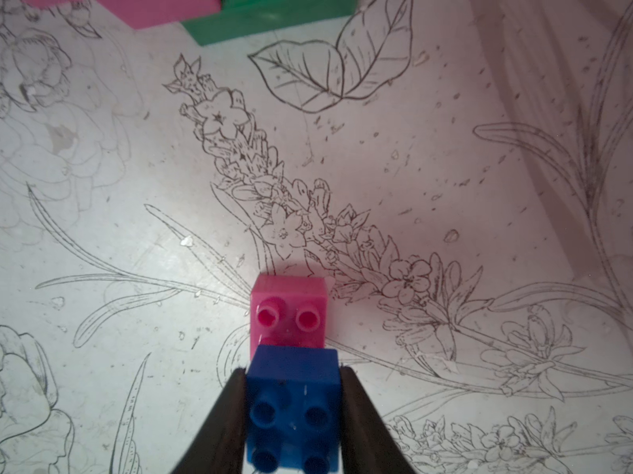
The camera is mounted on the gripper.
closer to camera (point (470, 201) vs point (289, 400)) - Point (289, 400).
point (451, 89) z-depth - 4 inches.
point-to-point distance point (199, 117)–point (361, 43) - 3 inches.
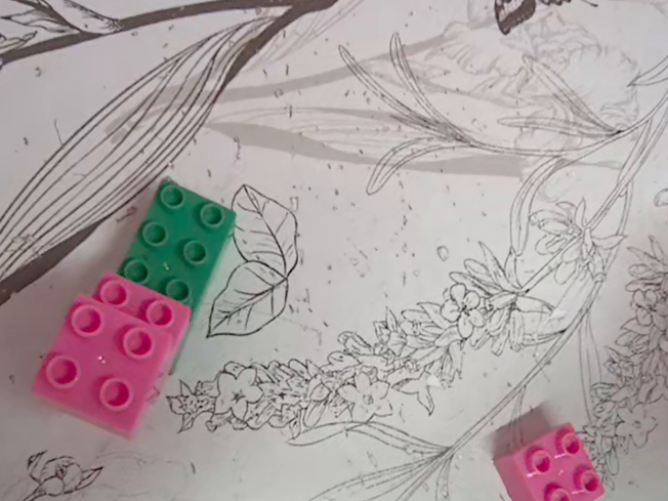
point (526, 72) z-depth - 14 inches.
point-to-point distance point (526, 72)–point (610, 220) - 3 inches.
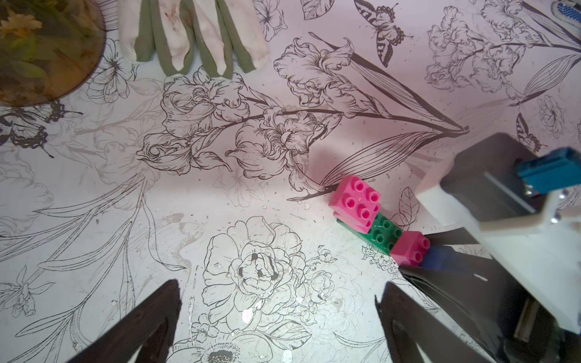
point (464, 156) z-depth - 4 inches.
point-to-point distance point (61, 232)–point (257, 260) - 7 inches.
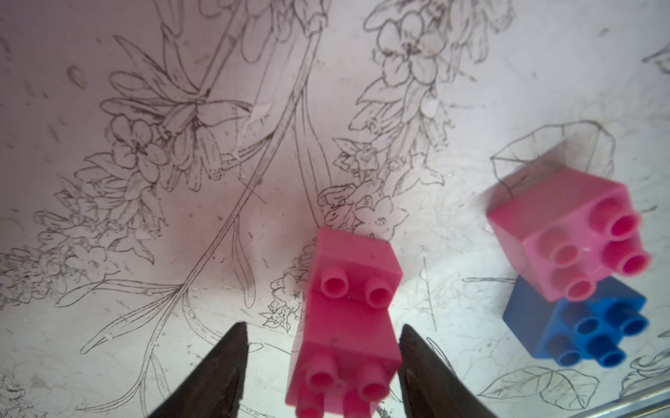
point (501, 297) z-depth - 4 inches.
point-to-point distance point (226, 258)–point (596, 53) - 6 inches.
